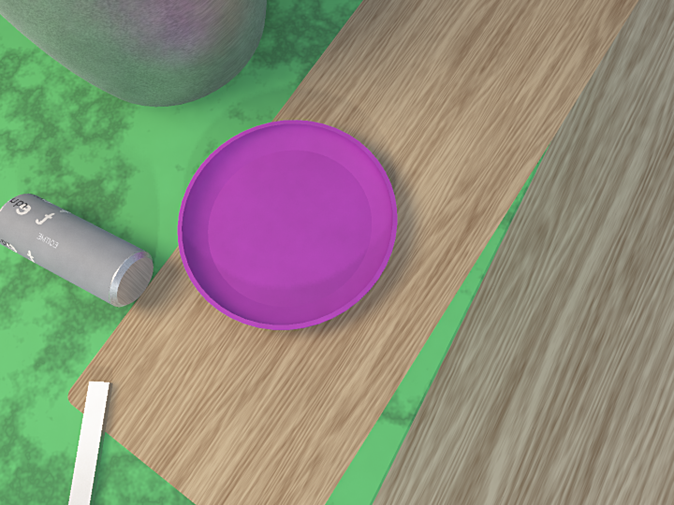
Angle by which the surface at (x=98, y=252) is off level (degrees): 16°
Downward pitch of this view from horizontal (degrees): 73°
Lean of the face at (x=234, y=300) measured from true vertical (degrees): 64°
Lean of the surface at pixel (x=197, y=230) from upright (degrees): 63°
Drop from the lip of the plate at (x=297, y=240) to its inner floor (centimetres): 1.7cm
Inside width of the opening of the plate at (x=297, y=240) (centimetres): 18.8cm
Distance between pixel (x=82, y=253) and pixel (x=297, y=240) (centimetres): 17.9cm
